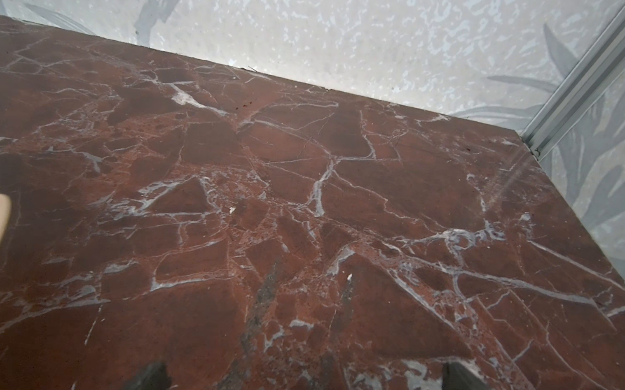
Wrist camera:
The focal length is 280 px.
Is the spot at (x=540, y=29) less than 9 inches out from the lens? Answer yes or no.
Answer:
no
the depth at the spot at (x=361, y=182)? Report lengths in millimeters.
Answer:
That's 272 millimeters.
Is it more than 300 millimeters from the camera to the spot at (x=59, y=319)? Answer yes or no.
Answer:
no
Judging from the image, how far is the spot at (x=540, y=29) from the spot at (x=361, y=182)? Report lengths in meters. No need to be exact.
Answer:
approx 0.32 meters
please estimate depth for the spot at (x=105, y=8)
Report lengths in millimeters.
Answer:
About 390 millimeters from the camera.
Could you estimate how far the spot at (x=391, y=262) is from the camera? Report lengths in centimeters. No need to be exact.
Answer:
Somewhere near 21 centimeters.
